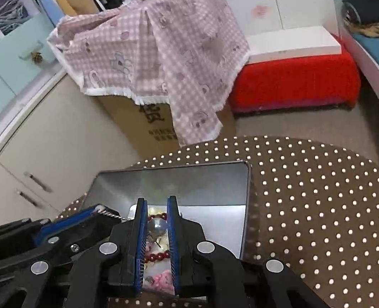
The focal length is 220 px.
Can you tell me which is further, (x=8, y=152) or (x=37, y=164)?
(x=37, y=164)

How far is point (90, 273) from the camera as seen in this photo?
0.059 meters

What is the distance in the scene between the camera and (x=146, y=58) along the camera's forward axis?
24.47 inches

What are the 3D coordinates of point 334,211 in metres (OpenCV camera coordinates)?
(0.129, 0.049, 0.159)

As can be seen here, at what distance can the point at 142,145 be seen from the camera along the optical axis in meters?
1.093

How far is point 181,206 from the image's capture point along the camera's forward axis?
0.713ft

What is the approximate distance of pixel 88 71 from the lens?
74.4 cm

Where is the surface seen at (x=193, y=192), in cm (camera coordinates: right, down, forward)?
(0.4, 3.4, 19.4)

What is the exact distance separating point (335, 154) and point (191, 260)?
192mm

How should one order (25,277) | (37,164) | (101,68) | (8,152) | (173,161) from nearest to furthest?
(25,277), (173,161), (8,152), (37,164), (101,68)

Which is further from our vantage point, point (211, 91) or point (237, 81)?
point (237, 81)

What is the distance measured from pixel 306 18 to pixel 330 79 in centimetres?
42.5

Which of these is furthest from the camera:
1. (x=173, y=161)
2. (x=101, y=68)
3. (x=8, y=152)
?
(x=101, y=68)

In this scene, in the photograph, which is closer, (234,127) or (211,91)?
(211,91)

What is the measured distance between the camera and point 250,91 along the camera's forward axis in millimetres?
1113

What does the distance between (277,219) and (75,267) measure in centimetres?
16.5

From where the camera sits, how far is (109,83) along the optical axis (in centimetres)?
76.4

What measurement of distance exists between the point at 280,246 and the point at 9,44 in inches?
39.89

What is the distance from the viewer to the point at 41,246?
3.53 inches

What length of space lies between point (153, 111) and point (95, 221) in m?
0.798

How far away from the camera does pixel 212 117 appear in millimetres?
750

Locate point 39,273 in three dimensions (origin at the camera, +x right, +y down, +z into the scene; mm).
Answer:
(-49, 42, 54)

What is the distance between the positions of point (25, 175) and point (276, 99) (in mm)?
1207
